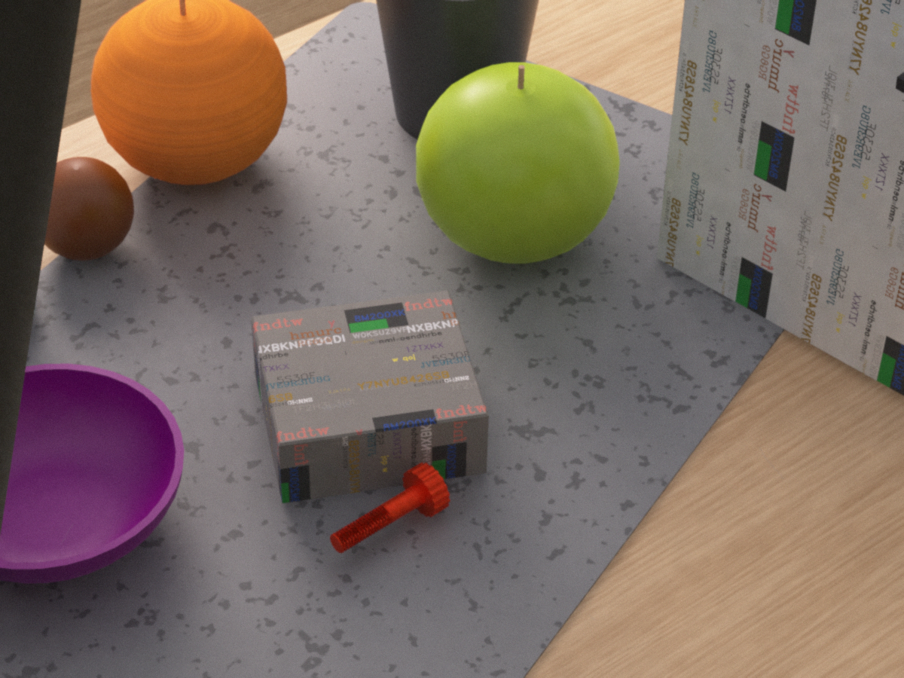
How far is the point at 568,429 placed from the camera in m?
0.816

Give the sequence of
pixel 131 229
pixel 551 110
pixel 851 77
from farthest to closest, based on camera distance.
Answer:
pixel 131 229, pixel 551 110, pixel 851 77

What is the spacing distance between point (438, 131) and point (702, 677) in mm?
249

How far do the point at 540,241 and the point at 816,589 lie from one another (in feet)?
0.599

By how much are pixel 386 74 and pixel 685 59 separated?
0.204 m

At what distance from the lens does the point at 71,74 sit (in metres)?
2.346

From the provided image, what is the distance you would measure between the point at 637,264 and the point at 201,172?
0.613 feet

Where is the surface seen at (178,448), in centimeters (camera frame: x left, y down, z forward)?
(9.9, 4.0, 76.5)

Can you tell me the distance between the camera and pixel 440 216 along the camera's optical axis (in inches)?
33.72

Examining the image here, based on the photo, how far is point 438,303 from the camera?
0.819 m

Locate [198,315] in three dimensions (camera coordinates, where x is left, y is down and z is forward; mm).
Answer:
(103, -10, 859)

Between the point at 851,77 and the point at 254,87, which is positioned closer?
the point at 851,77

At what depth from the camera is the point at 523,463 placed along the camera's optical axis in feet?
2.632

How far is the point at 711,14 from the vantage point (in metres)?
0.793

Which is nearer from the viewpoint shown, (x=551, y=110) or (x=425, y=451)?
(x=425, y=451)

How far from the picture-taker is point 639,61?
99.2 cm

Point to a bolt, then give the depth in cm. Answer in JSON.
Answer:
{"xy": [416, 496], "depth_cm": 77.2}

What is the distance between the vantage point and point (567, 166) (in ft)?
2.740

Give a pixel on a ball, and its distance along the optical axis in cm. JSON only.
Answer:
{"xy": [88, 209], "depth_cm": 85.3}
